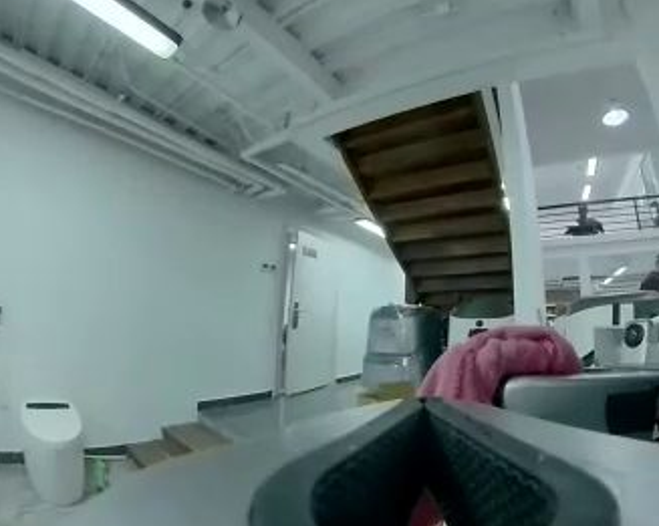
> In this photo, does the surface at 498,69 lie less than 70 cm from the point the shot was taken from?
no
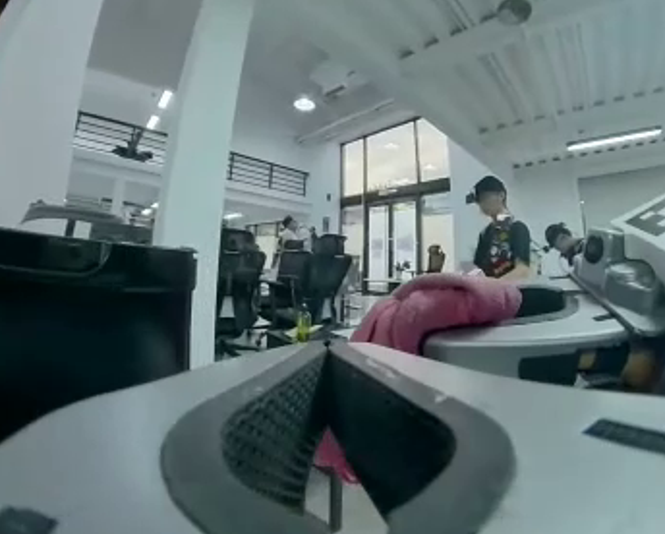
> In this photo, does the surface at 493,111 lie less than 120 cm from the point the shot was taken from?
no
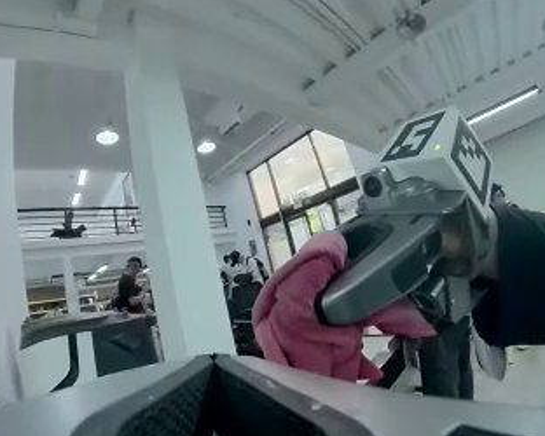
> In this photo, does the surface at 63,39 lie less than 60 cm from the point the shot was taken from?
no
